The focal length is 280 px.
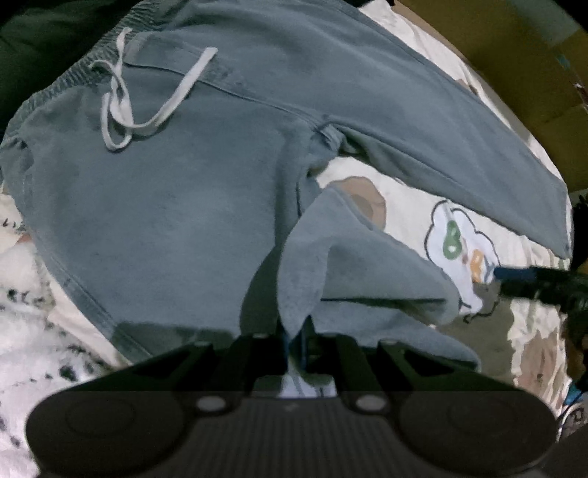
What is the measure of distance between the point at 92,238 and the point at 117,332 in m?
0.09

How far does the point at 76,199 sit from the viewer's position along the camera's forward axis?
0.617 ft

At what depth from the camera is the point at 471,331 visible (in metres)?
0.28

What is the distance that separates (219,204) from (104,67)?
225 millimetres

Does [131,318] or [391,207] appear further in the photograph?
[391,207]

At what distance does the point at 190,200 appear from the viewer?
8.54 inches

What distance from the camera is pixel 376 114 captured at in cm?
27.0

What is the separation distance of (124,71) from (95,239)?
0.19 meters

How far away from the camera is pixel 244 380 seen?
7.1 centimetres

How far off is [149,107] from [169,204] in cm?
10.9

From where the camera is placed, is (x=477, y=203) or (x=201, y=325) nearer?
(x=201, y=325)

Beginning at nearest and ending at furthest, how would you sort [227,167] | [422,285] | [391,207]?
1. [422,285]
2. [227,167]
3. [391,207]

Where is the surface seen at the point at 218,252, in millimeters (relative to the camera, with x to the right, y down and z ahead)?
(-62, 0, 217)

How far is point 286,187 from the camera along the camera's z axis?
8.89 inches

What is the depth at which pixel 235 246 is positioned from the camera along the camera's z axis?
220mm

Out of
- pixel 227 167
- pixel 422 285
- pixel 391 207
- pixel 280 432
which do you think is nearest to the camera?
pixel 280 432

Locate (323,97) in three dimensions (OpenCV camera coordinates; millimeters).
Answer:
(32, -165, 254)

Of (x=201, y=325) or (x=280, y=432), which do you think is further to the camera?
(x=201, y=325)

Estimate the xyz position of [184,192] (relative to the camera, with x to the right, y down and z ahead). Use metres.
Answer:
(-0.094, -0.052, 0.217)

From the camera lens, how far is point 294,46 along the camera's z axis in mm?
250

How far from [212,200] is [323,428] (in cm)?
20.4

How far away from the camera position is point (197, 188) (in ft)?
0.72

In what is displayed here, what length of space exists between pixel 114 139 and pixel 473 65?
73.3 cm
